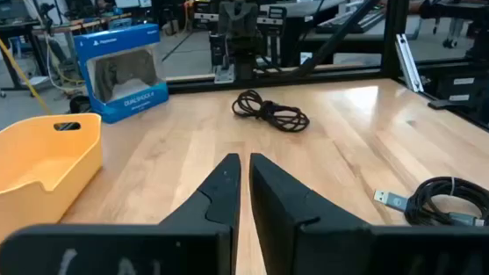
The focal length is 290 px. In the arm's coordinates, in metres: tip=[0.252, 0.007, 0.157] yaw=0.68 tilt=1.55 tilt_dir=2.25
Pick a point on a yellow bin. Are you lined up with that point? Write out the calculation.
Yellow bin: at (13, 174)
Going straight down, the gripper lands: below the image
Error right in the image ≈ -0.330 m
Error up in the image ≈ 0.263 m
Image right, in the arm's axes = (cos(yaw), sin(yaw)) = (cos(0.68), sin(0.68)) = (0.778, 0.629)
Image up, in the arm's axes = (-sin(yaw), cos(yaw)) = (-0.629, 0.778)
Move = error right · image right + error up · image up = -0.330 · (0.778, 0.629) + 0.263 · (-0.629, 0.778) = (-0.422, -0.003) m
New position = tip + move = (0.252, 0.007) + (-0.422, -0.003) = (-0.170, 0.004) m
Distance to move = √((-0.422)² + (-0.003)²) = 0.422 m
Lined up (within 0.02 m)? 0.422 ≥ 0.02, so no
